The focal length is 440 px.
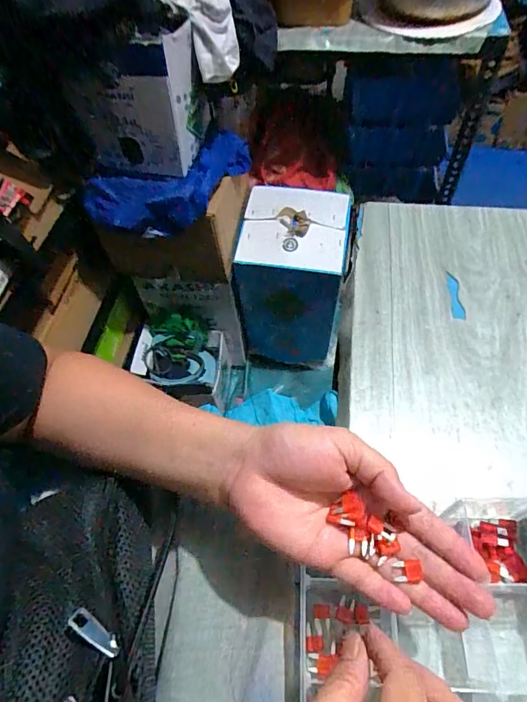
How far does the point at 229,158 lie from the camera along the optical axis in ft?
3.056

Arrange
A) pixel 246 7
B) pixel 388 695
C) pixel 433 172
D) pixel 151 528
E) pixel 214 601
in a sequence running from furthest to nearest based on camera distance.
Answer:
pixel 433 172 → pixel 246 7 → pixel 151 528 → pixel 214 601 → pixel 388 695

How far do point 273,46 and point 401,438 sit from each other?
2.663ft

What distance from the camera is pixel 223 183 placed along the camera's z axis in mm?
907

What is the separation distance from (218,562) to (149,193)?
2.353 ft

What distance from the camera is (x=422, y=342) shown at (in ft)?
1.433

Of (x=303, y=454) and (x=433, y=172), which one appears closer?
(x=303, y=454)

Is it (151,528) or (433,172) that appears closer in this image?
(151,528)

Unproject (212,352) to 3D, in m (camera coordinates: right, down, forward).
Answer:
(-0.143, 0.004, 1.240)

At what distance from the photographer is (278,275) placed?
103.4 cm

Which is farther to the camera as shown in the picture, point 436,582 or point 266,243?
point 266,243

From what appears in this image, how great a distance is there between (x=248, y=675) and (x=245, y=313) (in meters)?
0.922

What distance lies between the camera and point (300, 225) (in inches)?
39.51

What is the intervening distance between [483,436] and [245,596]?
237 mm

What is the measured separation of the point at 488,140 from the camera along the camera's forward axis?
6.544ft

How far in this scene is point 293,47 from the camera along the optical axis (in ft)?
2.780

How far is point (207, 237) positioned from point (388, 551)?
74.2cm

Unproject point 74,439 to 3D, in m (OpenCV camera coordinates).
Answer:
(-0.141, 0.066, 0.329)

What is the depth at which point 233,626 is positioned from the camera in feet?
0.976

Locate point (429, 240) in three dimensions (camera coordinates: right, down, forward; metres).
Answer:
(0.196, -0.130, 0.515)

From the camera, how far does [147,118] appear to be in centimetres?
76.1

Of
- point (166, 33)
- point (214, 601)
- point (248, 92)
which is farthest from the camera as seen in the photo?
point (248, 92)

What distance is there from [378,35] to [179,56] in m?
0.386
